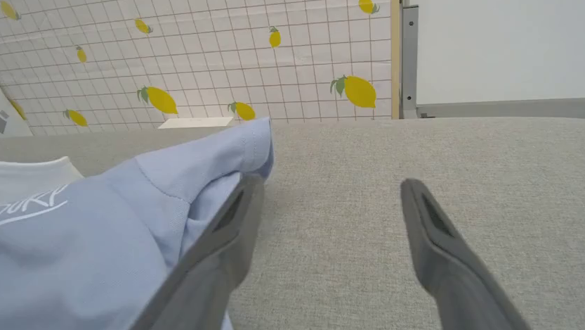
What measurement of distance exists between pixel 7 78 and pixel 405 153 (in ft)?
4.403

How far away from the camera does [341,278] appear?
22.9 cm

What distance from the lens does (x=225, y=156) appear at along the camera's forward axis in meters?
0.255

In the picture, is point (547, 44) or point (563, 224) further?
point (547, 44)

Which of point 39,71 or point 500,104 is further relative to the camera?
point 39,71

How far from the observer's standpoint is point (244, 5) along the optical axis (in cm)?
84.7

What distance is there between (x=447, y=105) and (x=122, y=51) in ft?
3.198

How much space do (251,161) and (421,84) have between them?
0.912m

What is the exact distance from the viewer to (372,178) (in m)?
0.314

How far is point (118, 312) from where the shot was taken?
0.184 m

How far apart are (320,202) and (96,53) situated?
0.999 m

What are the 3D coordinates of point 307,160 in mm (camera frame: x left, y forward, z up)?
(-17, 360, 5)

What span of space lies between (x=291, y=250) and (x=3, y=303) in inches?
6.54

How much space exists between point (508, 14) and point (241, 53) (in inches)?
28.28

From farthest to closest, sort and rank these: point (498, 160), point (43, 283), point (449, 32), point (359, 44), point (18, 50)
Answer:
point (18, 50) → point (449, 32) → point (359, 44) → point (498, 160) → point (43, 283)

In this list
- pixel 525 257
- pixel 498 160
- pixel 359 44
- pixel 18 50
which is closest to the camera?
pixel 525 257

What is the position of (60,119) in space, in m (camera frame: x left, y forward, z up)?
(0.774, 1.209, 0.154)

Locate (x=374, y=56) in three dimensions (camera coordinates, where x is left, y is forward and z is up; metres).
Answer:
(-0.206, 0.837, 0.268)

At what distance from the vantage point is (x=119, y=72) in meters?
1.043

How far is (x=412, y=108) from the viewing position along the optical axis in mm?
1045

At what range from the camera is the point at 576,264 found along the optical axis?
209 mm

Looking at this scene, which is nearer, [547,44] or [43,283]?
[43,283]

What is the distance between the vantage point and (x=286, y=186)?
1.061 ft
